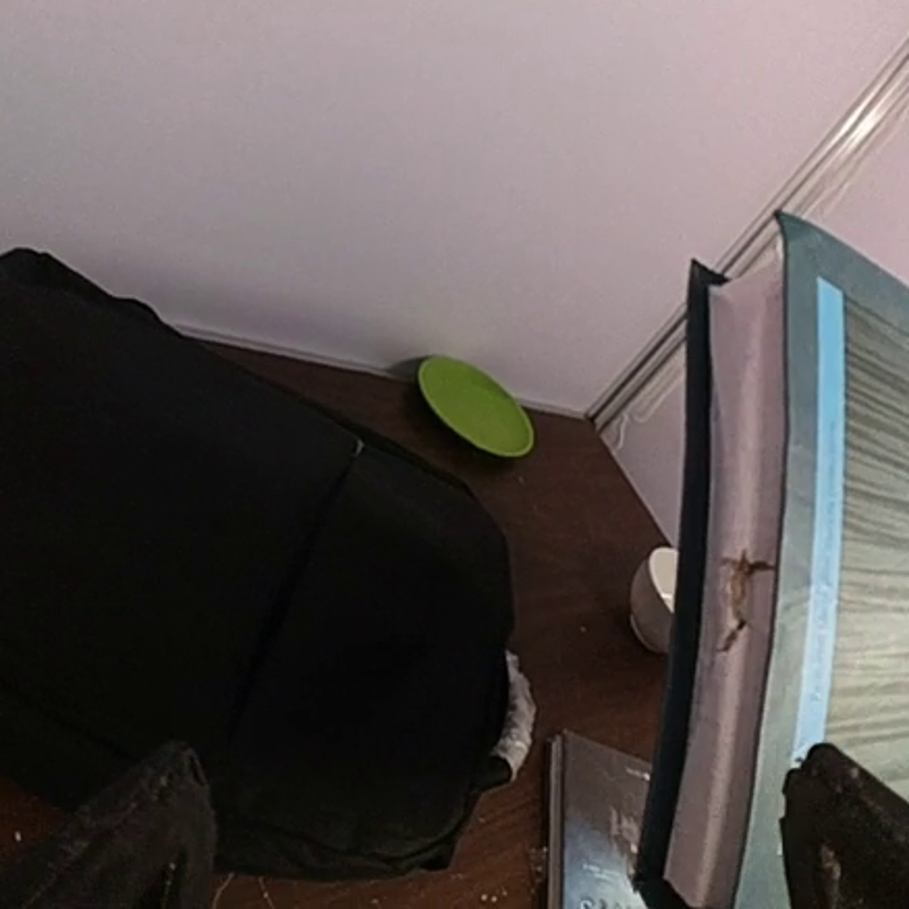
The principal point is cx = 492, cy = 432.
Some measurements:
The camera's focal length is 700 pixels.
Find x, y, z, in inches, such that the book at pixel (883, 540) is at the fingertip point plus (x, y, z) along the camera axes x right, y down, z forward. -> (3.9, -1.0, 2.5)
